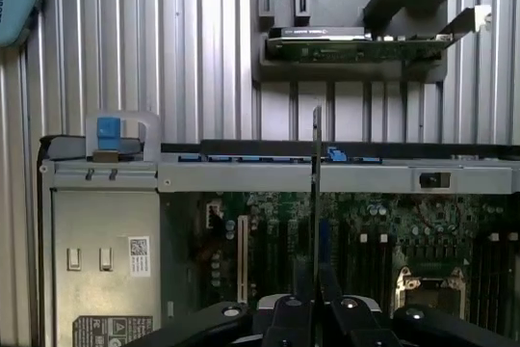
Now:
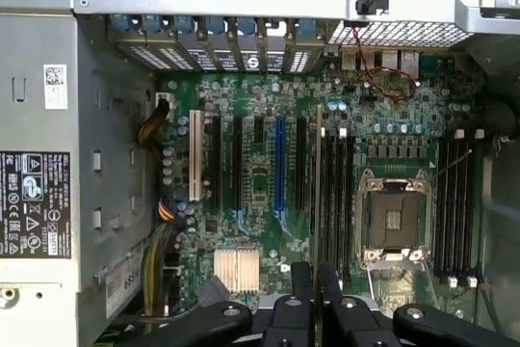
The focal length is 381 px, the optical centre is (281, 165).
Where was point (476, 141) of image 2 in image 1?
[509, 242]
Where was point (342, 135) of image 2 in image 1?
[383, 241]
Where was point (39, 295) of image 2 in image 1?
out of view
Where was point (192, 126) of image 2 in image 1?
[240, 233]
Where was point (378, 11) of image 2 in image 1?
[441, 182]
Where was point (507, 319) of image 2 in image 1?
out of view
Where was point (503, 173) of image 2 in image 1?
out of view
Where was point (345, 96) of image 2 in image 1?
[384, 199]
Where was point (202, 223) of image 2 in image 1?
hidden
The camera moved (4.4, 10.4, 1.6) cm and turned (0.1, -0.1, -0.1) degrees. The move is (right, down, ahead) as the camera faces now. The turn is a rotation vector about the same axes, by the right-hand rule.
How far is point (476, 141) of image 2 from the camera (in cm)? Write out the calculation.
Same point in image 1: (509, 242)
Lens distortion: small
Corrected for the turn = (509, 242) rotated by (-0.1, 0.1, 0.1) degrees = (510, 243)
Parallax in y = 243 − 141 = 102 px
Pixels from centre = 243 − 165 = 78 px
Depth = (focal length × move down − pixels from centre × move ahead) / parallax = (381 × 10.4 − 78 × 1.6) / 102 = (3962.4 − 124.8) / 102 = 3837.6 / 102 = 37.6 cm
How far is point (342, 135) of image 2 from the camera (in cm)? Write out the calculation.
Same point in image 1: (383, 241)
Lens distortion: small
Corrected for the turn = (383, 241) rotated by (-0.1, 0.1, 0.1) degrees = (384, 242)
Parallax in y = 242 − 135 = 107 px
Pixels from centre = 242 − 165 = 77 px
Depth = (focal length × move down − pixels from centre × move ahead) / parallax = (381 × 10.4 − 77 × 1.6) / 107 = (3962.4 − 123.2) / 107 = 3839.2 / 107 = 35.9 cm
